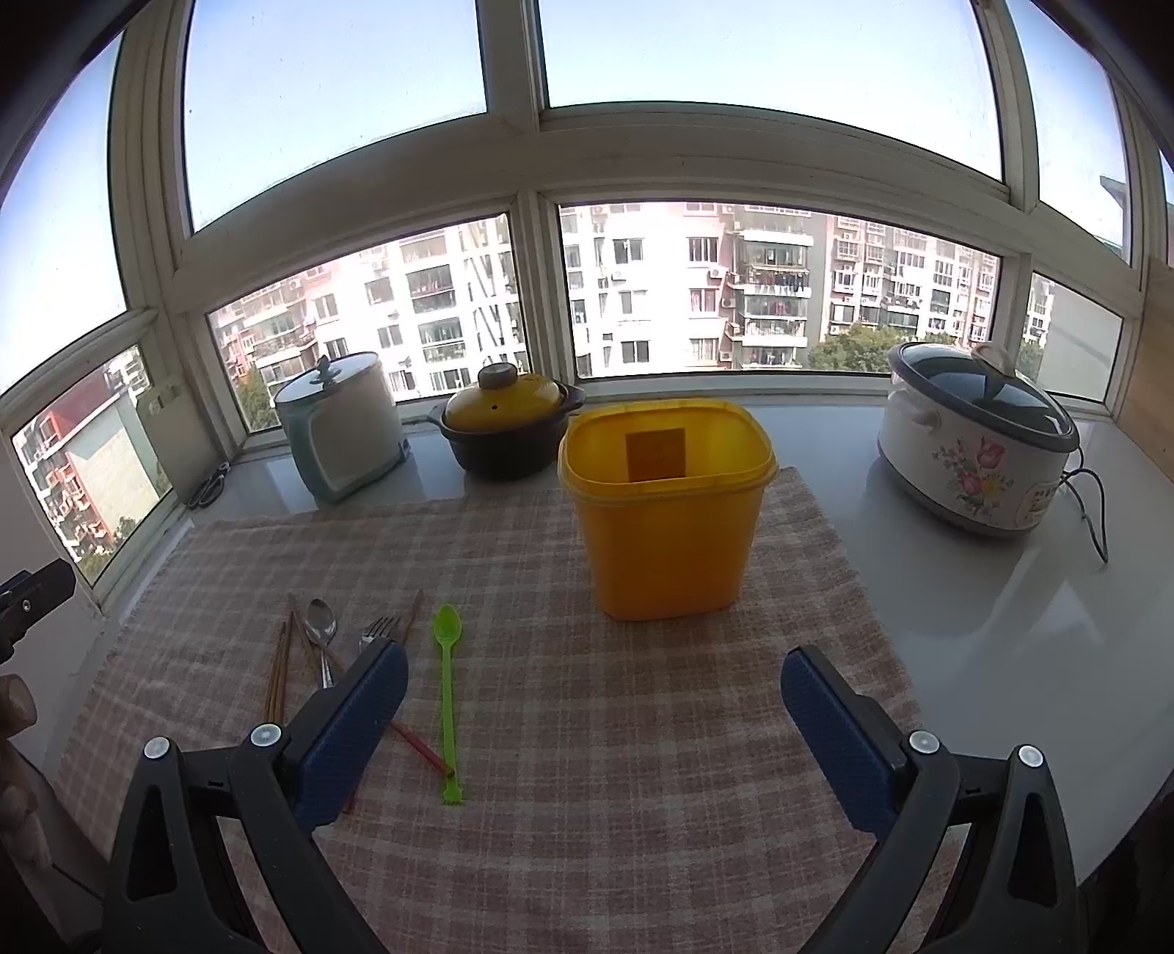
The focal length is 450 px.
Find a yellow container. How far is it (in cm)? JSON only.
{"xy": [621, 455], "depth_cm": 37.2}
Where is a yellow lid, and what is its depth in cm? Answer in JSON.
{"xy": [507, 398], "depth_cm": 50.3}
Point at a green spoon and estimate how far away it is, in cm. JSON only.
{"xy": [446, 627], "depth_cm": 36.2}
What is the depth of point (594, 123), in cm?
43.8
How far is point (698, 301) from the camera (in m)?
0.62
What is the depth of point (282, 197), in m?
0.43
